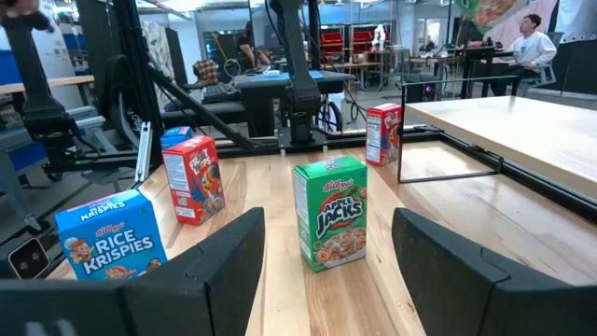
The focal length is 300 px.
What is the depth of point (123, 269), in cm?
28.0
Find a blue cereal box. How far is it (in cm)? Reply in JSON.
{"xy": [110, 242], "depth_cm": 26.8}
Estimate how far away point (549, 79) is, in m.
3.494
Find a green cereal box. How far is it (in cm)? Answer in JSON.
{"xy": [330, 181], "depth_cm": 31.7}
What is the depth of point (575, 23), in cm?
341.9
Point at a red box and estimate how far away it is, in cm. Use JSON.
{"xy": [191, 166], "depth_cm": 44.0}
